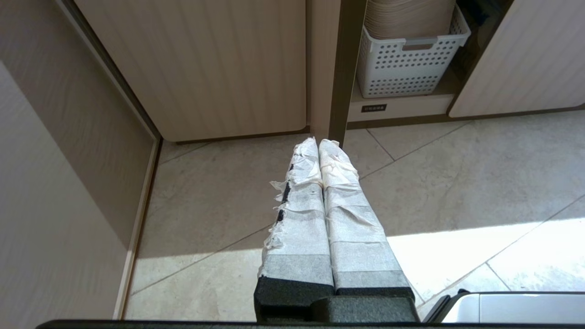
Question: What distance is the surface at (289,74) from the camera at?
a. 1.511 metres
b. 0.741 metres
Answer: b

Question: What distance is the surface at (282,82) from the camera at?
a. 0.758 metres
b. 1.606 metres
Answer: a

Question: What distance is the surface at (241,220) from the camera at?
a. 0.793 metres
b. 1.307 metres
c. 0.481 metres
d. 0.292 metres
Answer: a

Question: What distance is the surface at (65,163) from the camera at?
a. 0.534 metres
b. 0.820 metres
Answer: a

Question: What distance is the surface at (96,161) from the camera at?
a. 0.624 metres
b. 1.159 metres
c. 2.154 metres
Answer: a

